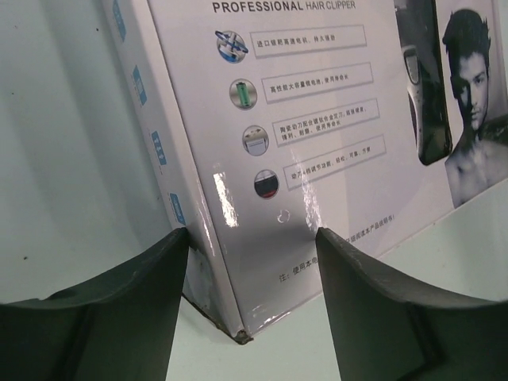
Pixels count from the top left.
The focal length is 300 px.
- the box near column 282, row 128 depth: 141 mm.
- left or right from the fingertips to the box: Right.
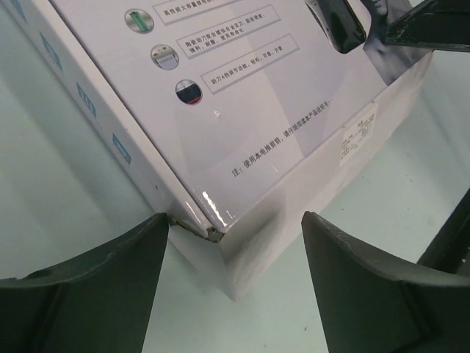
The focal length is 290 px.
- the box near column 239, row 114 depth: 147 mm.
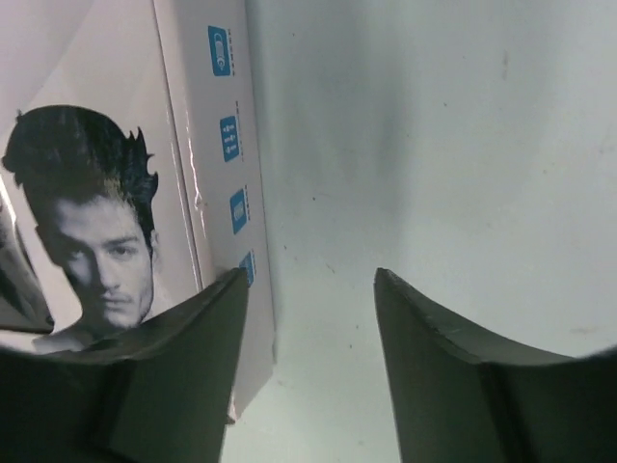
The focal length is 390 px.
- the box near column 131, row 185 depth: 129 mm.
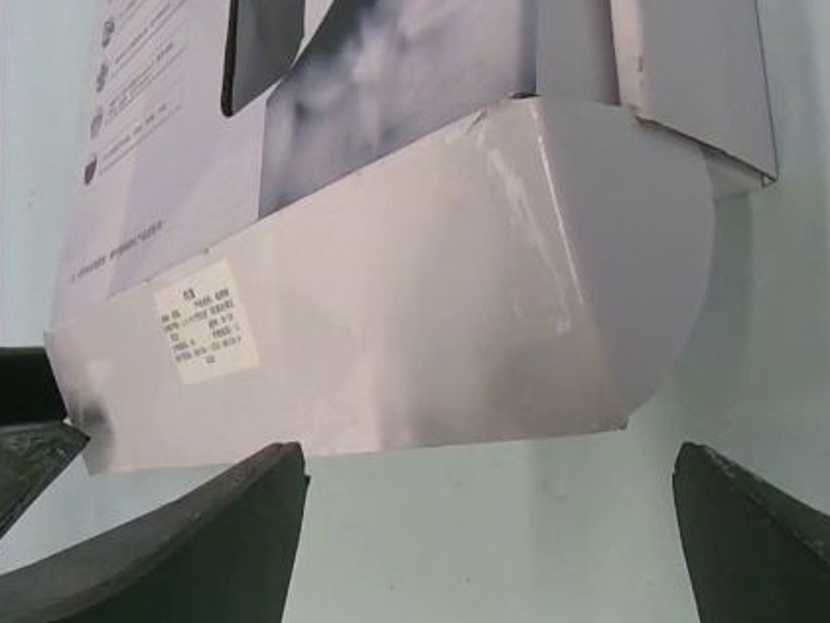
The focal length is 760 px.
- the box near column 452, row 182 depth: 140 mm.
